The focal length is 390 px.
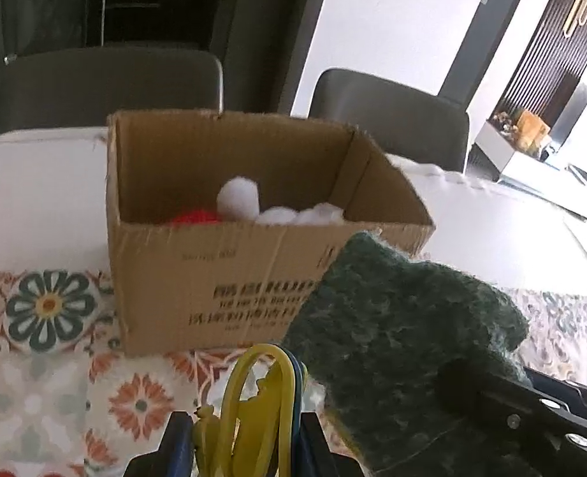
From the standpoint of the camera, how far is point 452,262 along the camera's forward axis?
20.98 inches

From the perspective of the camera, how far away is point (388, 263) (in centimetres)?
15.9

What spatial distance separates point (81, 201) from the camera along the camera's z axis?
1.381 ft

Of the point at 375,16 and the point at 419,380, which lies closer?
the point at 419,380

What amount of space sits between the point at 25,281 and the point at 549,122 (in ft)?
11.365

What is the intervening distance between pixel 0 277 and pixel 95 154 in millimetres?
238

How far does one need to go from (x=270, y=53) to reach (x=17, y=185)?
135.2cm

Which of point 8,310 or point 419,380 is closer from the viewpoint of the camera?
point 419,380

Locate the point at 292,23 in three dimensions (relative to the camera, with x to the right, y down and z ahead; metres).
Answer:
(0.021, -0.815, 1.317)

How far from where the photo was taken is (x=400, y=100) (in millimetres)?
727

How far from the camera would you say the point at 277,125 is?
0.354m

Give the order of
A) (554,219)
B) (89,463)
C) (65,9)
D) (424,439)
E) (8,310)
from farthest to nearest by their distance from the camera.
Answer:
(65,9) > (554,219) > (8,310) > (89,463) > (424,439)

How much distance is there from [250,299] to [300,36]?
49.85 inches

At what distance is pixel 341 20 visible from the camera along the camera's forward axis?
1.263 meters

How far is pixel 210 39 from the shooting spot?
4.822ft

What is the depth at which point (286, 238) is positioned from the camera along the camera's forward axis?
249 mm

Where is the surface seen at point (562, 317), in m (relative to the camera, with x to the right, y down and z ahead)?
(0.464, 0.102, 0.547)

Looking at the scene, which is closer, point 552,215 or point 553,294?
point 553,294

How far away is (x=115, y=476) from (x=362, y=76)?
2.371ft

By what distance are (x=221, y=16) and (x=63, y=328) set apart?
147.6cm

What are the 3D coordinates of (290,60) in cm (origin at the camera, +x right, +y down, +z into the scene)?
(0.9, -66.4, 134.7)

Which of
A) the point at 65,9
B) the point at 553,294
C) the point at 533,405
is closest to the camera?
the point at 533,405

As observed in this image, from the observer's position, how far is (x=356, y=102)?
696 millimetres
